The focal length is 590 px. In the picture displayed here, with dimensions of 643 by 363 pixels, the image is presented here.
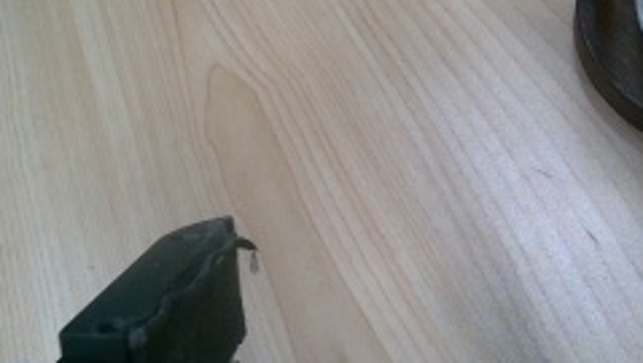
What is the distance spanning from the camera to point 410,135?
194mm

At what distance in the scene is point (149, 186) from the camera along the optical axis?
8.43 inches

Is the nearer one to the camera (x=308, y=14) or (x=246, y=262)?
(x=246, y=262)

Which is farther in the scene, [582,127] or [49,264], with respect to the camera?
[49,264]

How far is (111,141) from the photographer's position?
0.753 feet

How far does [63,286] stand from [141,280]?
0.14 meters

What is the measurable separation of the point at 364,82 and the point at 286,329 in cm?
9.1

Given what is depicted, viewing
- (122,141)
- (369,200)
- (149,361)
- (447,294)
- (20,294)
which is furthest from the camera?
(122,141)

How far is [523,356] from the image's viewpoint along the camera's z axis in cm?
14.9

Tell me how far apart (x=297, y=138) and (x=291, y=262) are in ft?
0.15

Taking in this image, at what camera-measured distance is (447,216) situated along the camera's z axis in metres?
0.18

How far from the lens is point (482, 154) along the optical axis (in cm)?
18.2

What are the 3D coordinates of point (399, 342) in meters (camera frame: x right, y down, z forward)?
(0.022, 0.046, 0.161)

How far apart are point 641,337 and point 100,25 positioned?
0.24 meters

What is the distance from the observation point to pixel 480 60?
20.1 centimetres

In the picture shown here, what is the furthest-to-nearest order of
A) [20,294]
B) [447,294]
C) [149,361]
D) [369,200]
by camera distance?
[20,294], [369,200], [447,294], [149,361]

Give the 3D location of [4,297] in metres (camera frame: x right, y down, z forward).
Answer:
(-0.104, 0.039, 0.208)

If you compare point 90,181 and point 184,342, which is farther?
point 90,181

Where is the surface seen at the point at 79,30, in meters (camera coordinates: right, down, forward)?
(-0.100, -0.063, 0.266)

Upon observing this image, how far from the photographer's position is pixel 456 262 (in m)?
0.17

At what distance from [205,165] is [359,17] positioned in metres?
0.08

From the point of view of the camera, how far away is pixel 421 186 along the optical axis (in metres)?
0.18

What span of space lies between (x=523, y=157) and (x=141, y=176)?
13.2 centimetres
